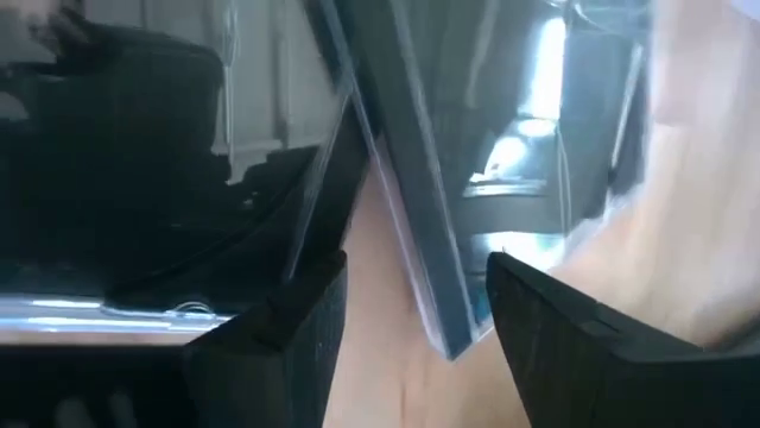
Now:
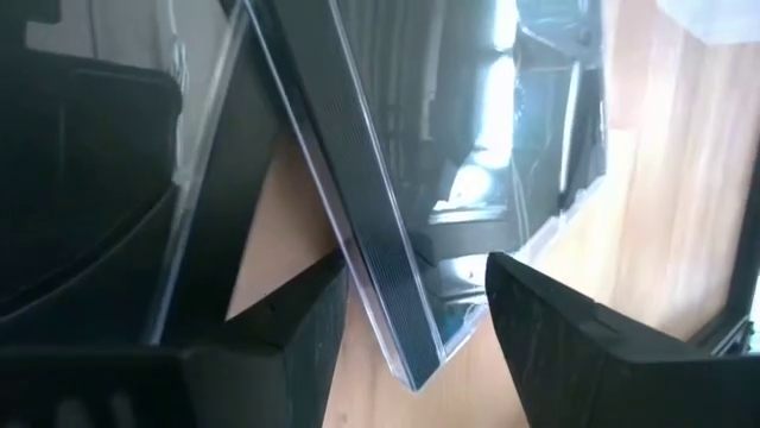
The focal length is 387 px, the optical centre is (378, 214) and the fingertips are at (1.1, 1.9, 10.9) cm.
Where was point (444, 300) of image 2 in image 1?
[476, 274]
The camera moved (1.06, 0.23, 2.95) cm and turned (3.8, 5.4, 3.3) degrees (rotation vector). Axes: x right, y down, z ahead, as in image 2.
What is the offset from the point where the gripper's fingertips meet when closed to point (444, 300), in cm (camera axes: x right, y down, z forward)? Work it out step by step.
In image 1: (476, 274)
Lens distortion: small
Without the rotation = (476, 274) rotated by (-3.8, -5.4, -3.3) degrees = (443, 294)
Parallax in y = 294 - 300 = -6 px, too small to triangulate
Depth ≈ 12.6 cm
Right of the camera = (x - centre x) · depth / focal length = (444 - 378) · 12.6 / 387 = 2.1 cm
Down from the camera = (y - centre y) · depth / focal length = (300 - 214) · 12.6 / 387 = 2.8 cm
Offset = (right, down, depth) - fingertips = (2.1, 2.8, 12.6) - (1.1, 1.9, 10.9) = (1.0, 0.9, 1.7) cm
If I closed now, would that point be between the fingertips? maybe
